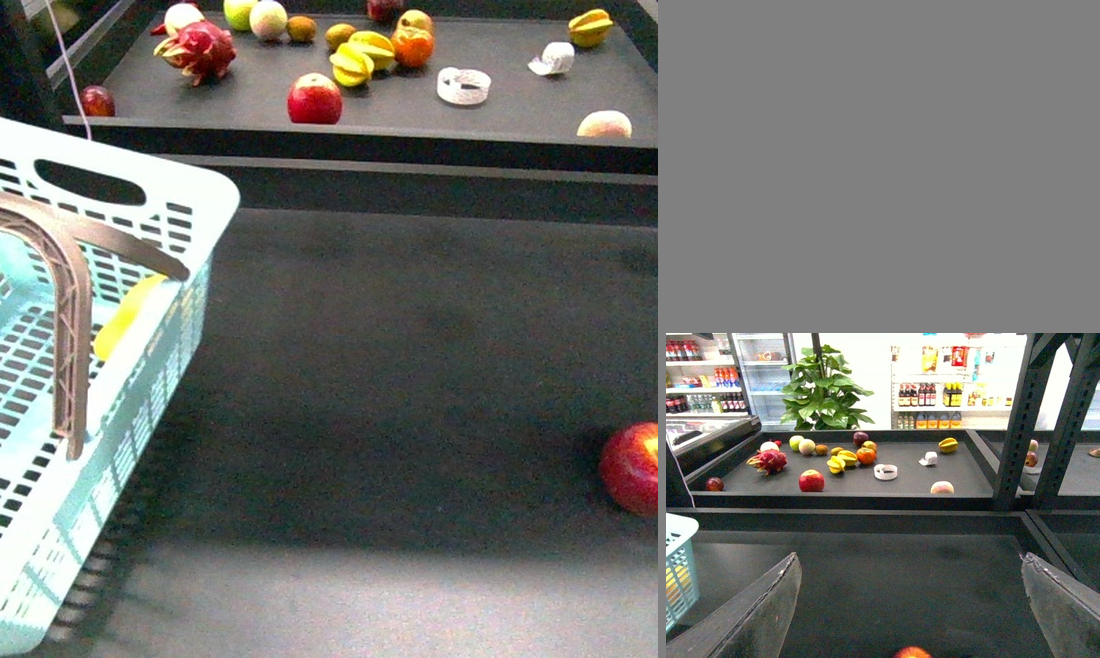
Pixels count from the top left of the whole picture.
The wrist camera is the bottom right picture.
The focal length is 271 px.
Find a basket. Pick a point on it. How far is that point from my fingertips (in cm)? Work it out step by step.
Where the fingertips would meet: at (904, 559), depth ≈ 10.0 cm
Basket: at (676, 564), depth ≈ 47.6 cm
Forward = object depth − fingertip depth = 47.6 − 10.0 = 37.6 cm
Right of the fingertips ≈ -37.6 cm
Down from the fingertips ≈ 9.4 cm
Total distance = √(forward² + right² + down²) = √(37.6² + (-37.6)² + 9.4²) = 54.0 cm
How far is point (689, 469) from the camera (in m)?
1.131
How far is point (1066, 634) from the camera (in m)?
0.078
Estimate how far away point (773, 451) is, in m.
1.250
